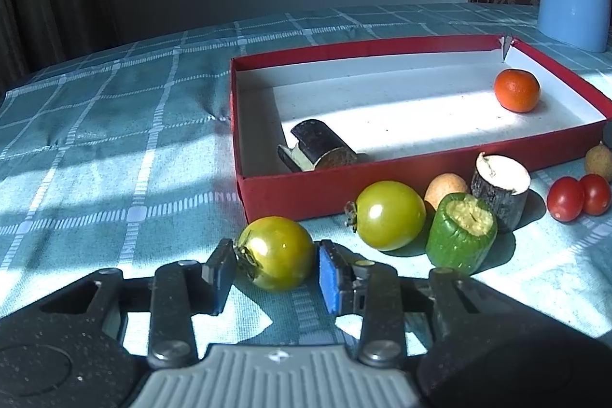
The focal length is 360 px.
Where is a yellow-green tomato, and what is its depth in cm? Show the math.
Pixel: (275, 248)
Edge pixels: (257, 219), (298, 285)
Apparent size = sqrt((298 - 257)^2 + (285 - 219)^2) = 78 px
Real size ≈ 3.3 cm
Distance from the camera = focal length * real size / apparent size = 360 * 3.3 / 78 = 15.2 cm
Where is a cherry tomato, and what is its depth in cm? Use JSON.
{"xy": [565, 200], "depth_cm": 15.7}
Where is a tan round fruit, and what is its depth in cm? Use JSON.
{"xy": [447, 183], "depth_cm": 17.3}
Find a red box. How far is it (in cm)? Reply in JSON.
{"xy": [388, 96], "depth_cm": 30.3}
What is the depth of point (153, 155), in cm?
26.2
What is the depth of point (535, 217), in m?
0.173
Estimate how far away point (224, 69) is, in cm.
39.8
